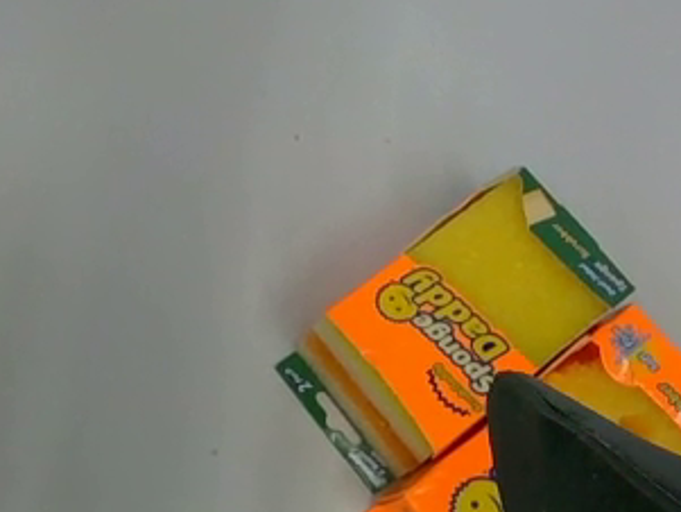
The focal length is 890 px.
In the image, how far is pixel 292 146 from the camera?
1.389 ft

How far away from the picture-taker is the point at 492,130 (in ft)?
1.482

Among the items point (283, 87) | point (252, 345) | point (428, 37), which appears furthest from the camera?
point (428, 37)

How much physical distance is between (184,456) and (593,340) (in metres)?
0.175

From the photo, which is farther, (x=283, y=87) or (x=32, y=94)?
(x=283, y=87)

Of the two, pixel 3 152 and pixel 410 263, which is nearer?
pixel 410 263

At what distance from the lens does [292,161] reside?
1.381 ft

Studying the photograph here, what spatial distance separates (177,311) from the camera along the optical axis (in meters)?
0.382

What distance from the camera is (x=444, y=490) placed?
13.39 inches

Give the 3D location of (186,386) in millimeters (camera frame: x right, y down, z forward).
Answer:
(-66, 56, 372)

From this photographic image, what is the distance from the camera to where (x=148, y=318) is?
1.241ft

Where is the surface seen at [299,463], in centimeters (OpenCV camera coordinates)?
(-1.8, 8.8, 37.2)

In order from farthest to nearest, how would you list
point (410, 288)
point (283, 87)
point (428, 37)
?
point (428, 37) → point (283, 87) → point (410, 288)

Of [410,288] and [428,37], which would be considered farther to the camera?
[428,37]

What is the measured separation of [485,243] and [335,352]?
77 mm

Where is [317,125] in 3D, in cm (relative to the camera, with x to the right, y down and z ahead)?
(-1.2, -6.2, 43.0)

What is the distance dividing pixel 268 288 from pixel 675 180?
21.7 centimetres

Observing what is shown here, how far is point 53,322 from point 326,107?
167 mm

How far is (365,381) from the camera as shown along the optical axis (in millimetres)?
353

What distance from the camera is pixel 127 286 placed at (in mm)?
381

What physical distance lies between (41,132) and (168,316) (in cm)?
10.5

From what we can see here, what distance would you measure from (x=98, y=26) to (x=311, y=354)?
0.192 metres

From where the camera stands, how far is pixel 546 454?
0.125m
